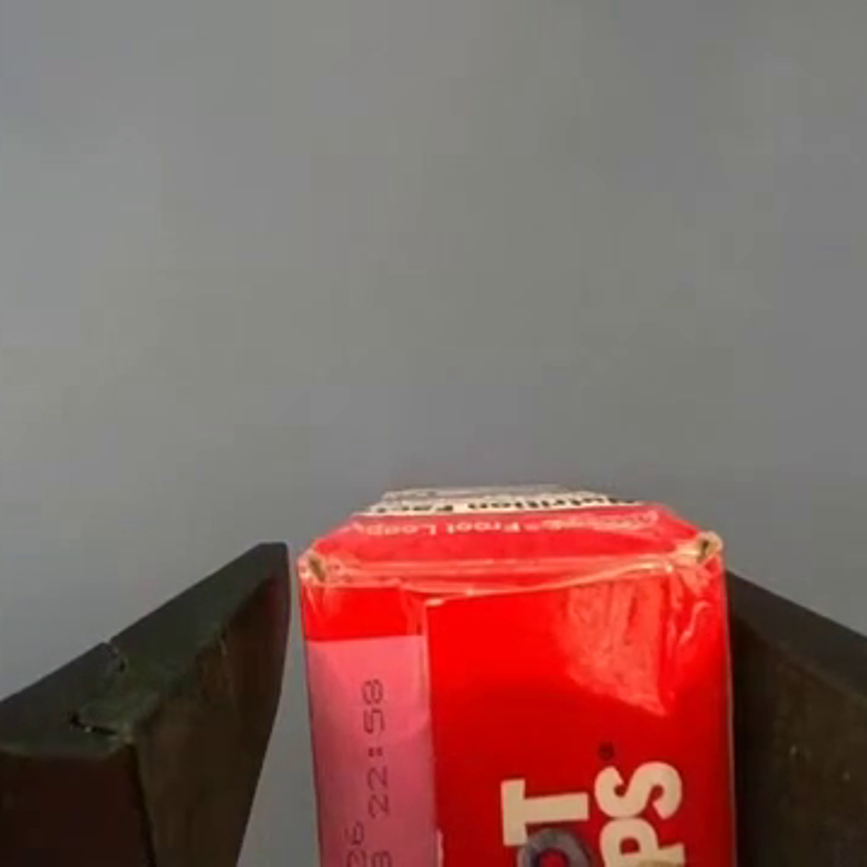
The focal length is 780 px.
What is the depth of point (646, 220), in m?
0.193
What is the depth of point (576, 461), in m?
0.193
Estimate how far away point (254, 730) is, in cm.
8.7
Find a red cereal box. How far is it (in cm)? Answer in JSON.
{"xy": [514, 605], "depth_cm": 7.3}
